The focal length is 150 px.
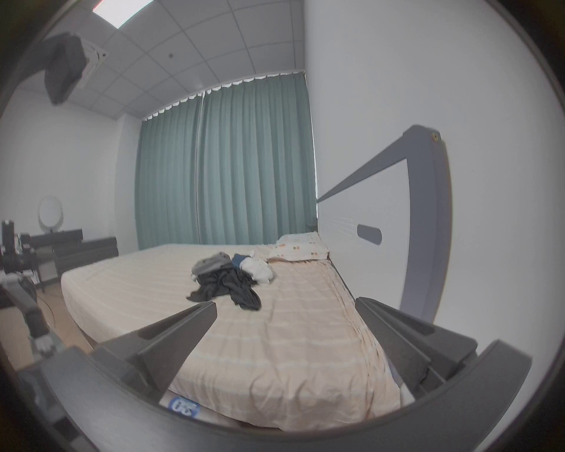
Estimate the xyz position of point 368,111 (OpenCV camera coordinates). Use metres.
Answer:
(0.220, -0.291, 0.300)

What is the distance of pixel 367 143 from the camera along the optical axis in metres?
0.344

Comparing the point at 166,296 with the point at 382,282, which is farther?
the point at 166,296

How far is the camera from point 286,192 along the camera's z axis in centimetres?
194.5

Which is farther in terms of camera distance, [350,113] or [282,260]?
[282,260]

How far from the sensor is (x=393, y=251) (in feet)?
0.863

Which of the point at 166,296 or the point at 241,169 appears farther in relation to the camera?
the point at 241,169

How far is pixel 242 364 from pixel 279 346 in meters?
0.105

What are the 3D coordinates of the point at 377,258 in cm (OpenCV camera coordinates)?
(23.1, 7.8, 32.7)

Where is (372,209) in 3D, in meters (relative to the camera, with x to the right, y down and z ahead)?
(0.231, -0.042, 0.354)

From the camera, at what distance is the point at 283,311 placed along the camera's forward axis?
0.492m

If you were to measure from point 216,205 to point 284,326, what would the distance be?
1.989 m

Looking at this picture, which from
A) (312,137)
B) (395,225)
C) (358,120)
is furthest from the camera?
(312,137)

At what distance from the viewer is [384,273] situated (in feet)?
0.959

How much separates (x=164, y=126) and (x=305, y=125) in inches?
99.14

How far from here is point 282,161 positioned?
1.901m

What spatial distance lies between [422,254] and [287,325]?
0.401m

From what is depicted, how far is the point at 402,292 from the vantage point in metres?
0.221

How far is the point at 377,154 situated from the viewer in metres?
0.299

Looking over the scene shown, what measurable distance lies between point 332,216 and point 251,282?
56.3 centimetres

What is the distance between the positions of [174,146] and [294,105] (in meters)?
2.025

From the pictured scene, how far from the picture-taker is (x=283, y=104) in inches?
70.92

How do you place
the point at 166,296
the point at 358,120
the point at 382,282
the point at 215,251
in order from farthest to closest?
the point at 215,251
the point at 166,296
the point at 358,120
the point at 382,282
